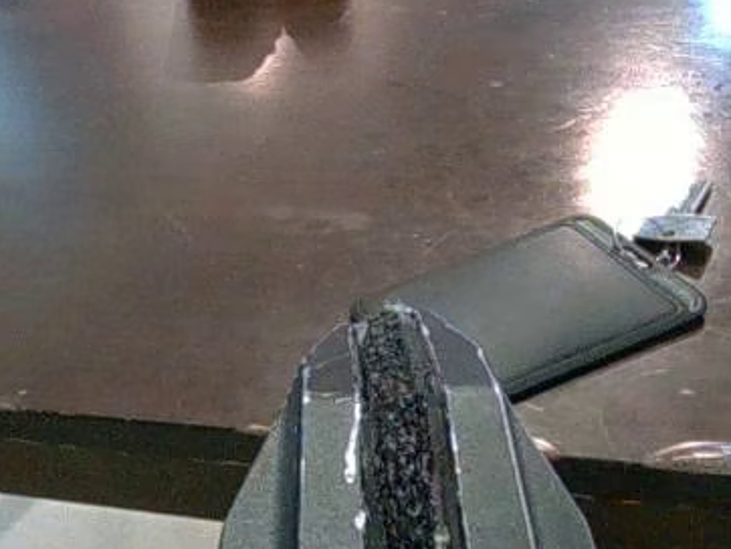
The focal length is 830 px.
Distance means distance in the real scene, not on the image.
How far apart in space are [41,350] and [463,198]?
0.562 ft

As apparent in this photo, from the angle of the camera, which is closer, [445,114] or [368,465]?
[368,465]

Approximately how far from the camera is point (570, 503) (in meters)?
0.078

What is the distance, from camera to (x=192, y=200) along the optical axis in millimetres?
357

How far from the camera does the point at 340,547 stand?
0.069 metres

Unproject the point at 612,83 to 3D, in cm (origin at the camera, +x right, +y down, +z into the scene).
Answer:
(12.0, -9.3, 41.3)

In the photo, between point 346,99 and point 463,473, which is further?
point 346,99

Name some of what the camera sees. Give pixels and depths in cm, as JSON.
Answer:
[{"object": "key", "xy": [679, 221], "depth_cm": 30.3}]

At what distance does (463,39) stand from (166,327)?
28.0 cm

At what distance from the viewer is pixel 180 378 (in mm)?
259

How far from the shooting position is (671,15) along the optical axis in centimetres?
48.0

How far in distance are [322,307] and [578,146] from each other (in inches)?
5.85

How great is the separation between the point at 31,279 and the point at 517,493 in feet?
0.914

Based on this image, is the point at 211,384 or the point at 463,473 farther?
the point at 211,384

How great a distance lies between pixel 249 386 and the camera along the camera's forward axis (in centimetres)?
25.4

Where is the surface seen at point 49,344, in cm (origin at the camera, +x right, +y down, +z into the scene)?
(-11.1, 2.5, 28.0)

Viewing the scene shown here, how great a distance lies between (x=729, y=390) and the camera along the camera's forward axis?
0.783 ft

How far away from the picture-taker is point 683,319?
257 millimetres
